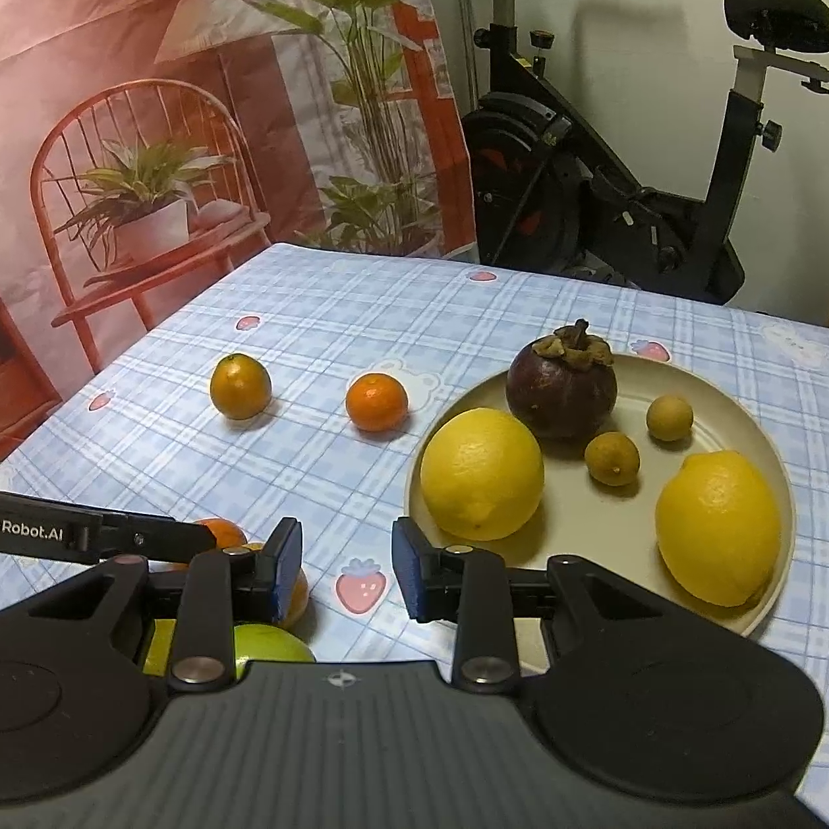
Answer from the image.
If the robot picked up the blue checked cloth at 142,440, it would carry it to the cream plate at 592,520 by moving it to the right in the frame.
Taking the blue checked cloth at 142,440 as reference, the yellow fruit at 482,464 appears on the right side in the photo.
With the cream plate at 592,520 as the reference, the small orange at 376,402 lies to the left in the picture.
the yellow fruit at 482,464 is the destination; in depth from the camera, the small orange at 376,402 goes closer
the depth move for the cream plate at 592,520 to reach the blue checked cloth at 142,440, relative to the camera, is farther
